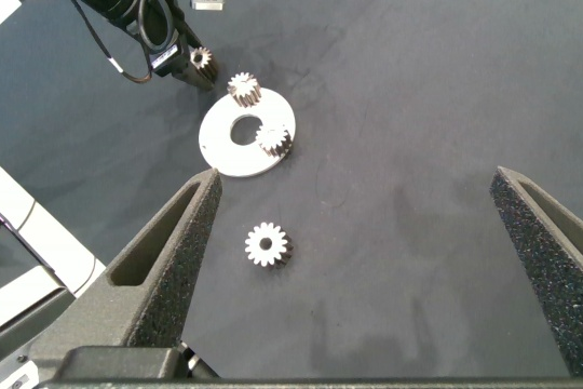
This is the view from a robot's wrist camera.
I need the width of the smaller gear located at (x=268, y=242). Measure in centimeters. 5.1cm
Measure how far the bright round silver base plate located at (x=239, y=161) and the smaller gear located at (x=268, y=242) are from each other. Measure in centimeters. 12.5cm
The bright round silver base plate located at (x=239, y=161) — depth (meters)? 0.471m
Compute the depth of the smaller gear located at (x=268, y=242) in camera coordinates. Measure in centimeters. 41.6cm
